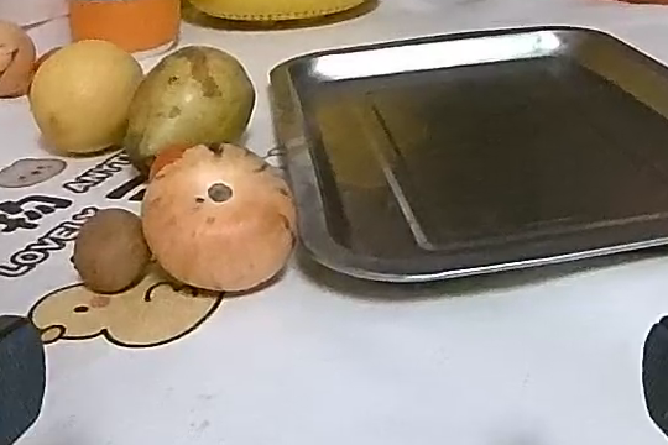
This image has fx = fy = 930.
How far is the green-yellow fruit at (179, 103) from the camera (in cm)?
42.3
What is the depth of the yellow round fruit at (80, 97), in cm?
46.1
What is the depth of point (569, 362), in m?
0.252
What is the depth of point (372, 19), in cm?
73.1
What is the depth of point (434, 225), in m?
0.350
